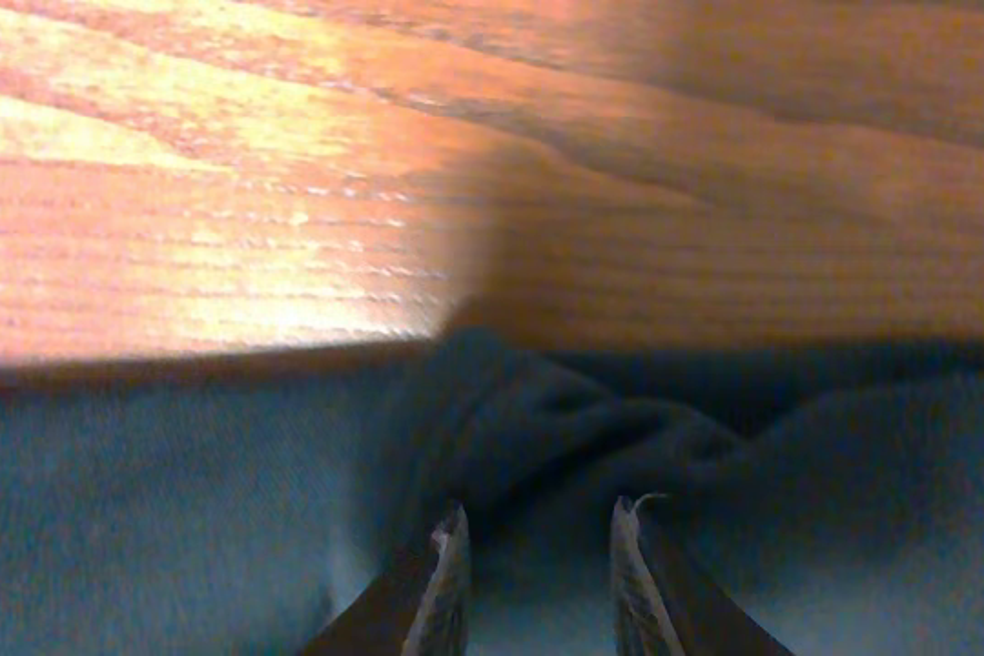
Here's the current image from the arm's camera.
[request] Sideways adjustment for the navy cloth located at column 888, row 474?
[reply] Taken left-right from the claw, the navy cloth is located 0.081 meters to the right.
[request] Give the along-axis distance from the fingertip plane to the navy cloth.
[reply] To be level with the navy cloth, the gripper must still advance 0.037 meters.
